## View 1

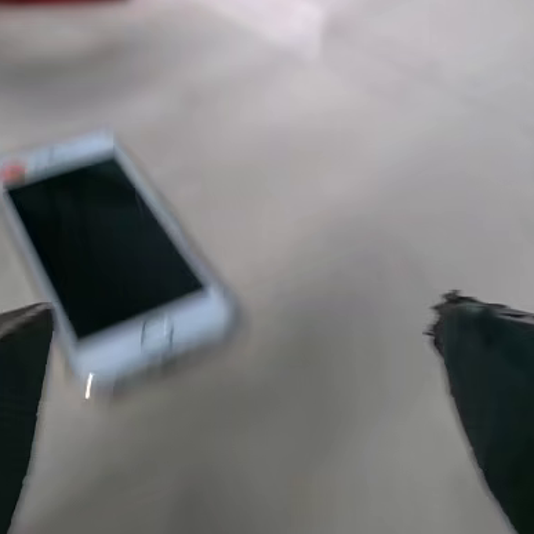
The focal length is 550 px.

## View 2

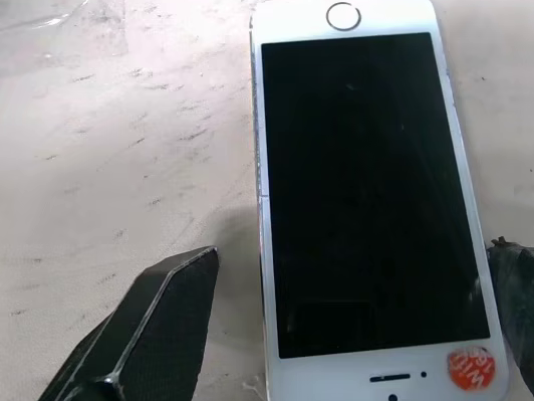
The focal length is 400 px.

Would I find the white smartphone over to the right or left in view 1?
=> Left.
